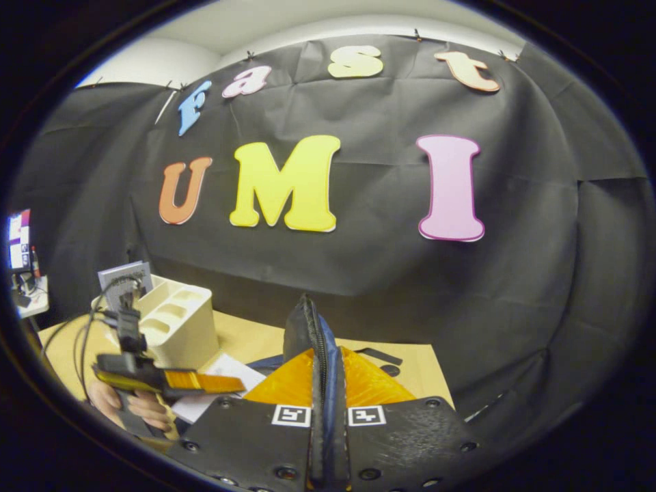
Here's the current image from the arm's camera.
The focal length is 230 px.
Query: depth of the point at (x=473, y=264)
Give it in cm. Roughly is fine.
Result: 47 cm
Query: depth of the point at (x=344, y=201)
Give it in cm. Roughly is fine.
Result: 56 cm
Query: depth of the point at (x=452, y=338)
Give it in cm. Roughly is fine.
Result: 51 cm
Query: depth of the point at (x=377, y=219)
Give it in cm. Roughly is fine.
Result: 53 cm
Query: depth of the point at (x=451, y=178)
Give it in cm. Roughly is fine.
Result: 45 cm
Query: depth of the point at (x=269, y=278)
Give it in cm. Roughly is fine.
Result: 63 cm
